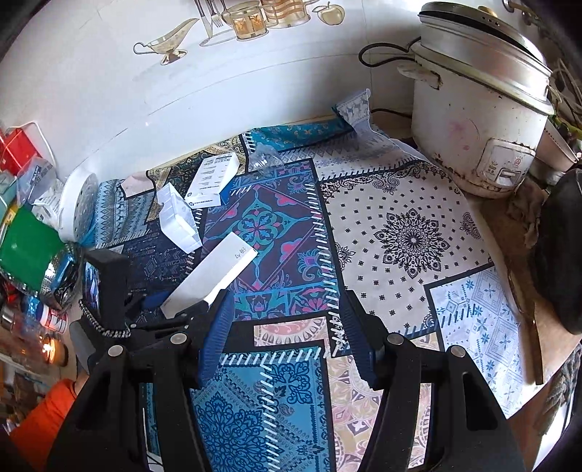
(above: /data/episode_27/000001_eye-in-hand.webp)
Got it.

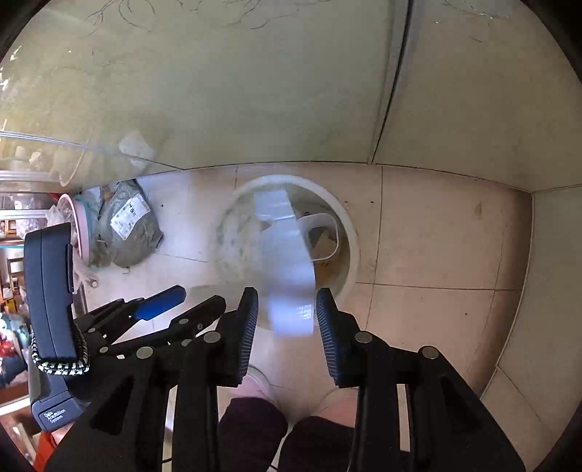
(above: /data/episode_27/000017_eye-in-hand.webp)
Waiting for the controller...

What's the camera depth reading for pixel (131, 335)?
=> approximately 57.0 cm
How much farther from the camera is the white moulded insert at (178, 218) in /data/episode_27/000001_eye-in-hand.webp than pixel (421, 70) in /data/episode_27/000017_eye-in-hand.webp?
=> 20.4 cm
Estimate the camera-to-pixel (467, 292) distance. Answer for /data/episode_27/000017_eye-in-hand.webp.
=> approximately 28.1 cm
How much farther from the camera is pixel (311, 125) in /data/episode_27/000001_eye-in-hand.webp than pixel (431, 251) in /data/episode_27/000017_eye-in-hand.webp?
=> 5.3 cm
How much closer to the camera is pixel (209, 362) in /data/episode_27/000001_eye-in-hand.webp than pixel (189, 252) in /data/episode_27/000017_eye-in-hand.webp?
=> 36.6 cm
